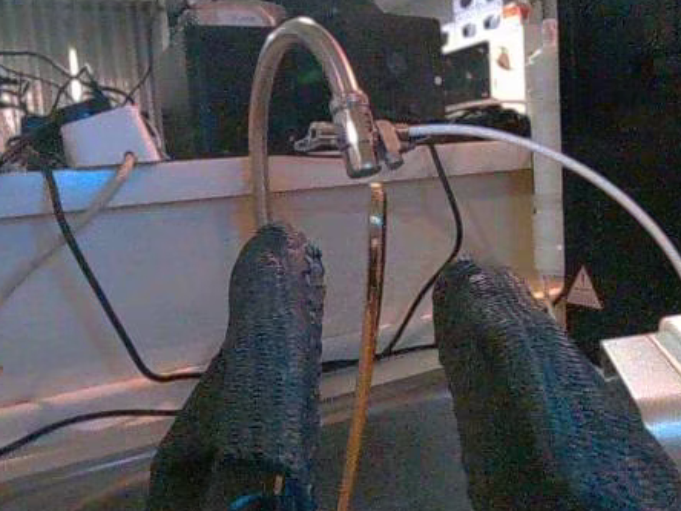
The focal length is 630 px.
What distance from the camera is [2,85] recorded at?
514 mm

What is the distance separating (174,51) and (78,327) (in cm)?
32.5

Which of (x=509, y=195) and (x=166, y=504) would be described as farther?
(x=509, y=195)

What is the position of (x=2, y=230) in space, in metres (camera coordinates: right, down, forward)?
(-0.268, -0.019, 0.480)

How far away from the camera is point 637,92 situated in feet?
1.770

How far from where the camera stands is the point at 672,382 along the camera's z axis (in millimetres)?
110

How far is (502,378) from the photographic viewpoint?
0.241 ft

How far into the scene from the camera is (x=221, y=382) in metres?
0.069

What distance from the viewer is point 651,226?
42.6 centimetres

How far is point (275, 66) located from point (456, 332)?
16.79 inches

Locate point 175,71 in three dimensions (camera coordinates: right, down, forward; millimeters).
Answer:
(-181, -201, 671)

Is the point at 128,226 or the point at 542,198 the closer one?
the point at 128,226

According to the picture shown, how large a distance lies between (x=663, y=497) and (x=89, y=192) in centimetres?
50.4

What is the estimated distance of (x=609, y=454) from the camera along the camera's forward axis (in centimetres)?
6.1

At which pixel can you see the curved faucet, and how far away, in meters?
[263,100], 0.500 meters

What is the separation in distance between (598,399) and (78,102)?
521 millimetres

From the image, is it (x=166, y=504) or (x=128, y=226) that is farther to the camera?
(x=128, y=226)

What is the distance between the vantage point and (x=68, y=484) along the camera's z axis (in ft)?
1.483
